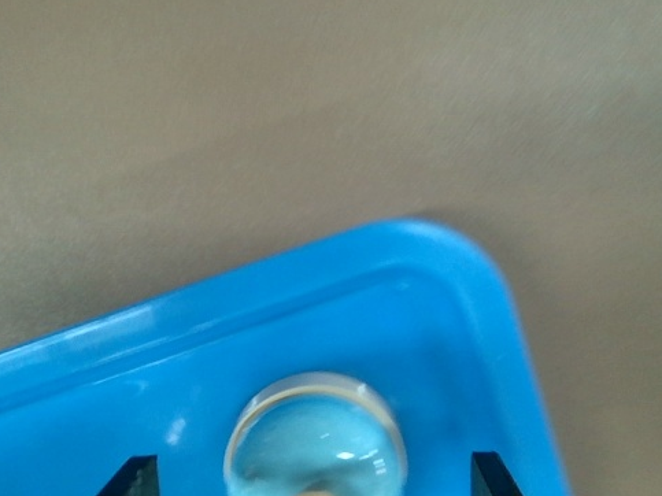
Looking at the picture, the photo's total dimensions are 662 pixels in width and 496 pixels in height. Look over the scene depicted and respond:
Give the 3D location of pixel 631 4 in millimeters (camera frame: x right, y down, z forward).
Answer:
(104, -84, 182)

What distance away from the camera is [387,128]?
0.615 feet

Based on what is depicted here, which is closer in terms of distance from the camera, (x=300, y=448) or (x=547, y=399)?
(x=300, y=448)

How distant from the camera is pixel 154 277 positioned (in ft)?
0.638

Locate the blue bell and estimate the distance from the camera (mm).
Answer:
[315,455], 160 mm

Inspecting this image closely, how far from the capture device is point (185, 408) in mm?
196

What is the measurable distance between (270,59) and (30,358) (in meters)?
0.124

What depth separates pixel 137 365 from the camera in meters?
0.193

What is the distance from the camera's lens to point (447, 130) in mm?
187

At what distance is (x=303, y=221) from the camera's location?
0.191 metres

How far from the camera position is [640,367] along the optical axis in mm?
195

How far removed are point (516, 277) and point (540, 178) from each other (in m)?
0.037

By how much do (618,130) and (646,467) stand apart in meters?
0.131

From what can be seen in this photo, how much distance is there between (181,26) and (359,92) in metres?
0.065

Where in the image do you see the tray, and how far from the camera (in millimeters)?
(74, 392), 196 millimeters

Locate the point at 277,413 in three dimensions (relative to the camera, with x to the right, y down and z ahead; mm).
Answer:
(-17, 54, 173)

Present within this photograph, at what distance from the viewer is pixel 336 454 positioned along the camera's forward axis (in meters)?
0.161

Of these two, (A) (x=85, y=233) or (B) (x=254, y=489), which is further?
(A) (x=85, y=233)

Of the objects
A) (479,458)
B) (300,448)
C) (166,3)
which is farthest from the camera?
(166,3)
